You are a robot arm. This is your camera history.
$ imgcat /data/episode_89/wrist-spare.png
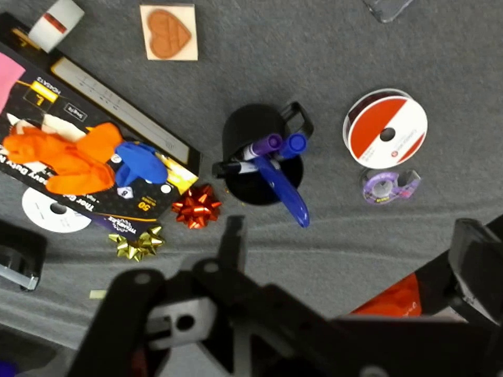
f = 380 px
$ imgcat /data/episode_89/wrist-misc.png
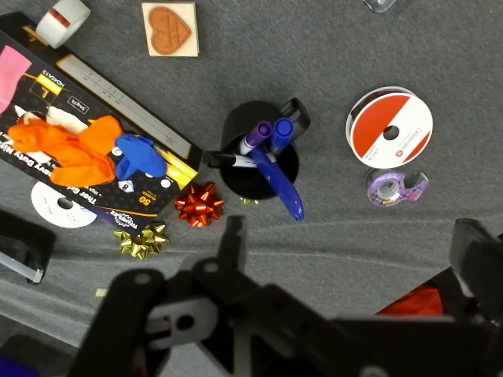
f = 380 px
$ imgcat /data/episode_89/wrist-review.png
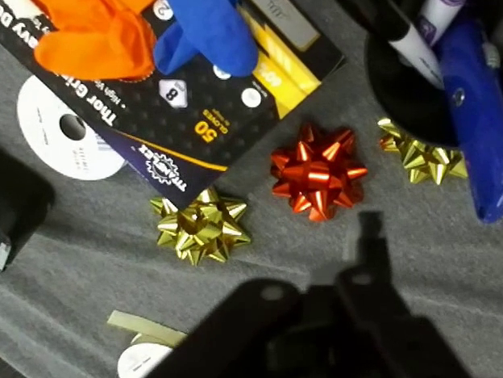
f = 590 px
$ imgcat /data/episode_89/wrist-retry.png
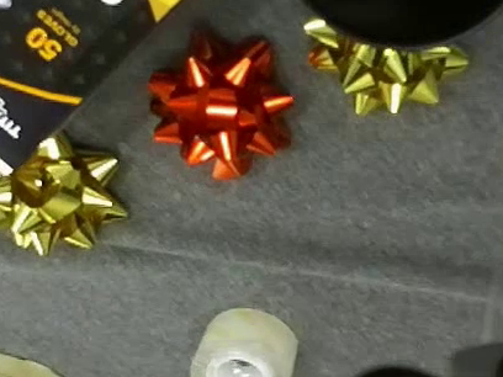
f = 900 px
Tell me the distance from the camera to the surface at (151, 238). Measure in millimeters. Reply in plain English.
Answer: Looks like 477 mm.
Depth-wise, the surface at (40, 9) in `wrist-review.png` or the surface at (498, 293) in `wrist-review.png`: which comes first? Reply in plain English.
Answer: It's the surface at (40, 9) in `wrist-review.png`.
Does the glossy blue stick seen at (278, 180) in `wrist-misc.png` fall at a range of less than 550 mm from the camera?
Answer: yes
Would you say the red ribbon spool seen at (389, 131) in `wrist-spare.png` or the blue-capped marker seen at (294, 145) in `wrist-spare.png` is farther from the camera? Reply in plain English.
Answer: The red ribbon spool is further away.
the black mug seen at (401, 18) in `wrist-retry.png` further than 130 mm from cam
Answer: yes
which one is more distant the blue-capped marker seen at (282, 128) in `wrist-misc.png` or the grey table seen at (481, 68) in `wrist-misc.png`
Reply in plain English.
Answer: The grey table, it's more distant.
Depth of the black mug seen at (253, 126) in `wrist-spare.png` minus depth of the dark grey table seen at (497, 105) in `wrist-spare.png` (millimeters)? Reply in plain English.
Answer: Estimated -71 mm.
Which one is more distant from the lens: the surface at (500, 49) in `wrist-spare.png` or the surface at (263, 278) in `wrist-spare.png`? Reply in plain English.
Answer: I'd go with the surface at (263, 278) in `wrist-spare.png`.
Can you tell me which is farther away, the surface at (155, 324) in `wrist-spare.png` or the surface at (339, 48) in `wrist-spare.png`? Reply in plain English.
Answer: My answer is the surface at (339, 48) in `wrist-spare.png`.
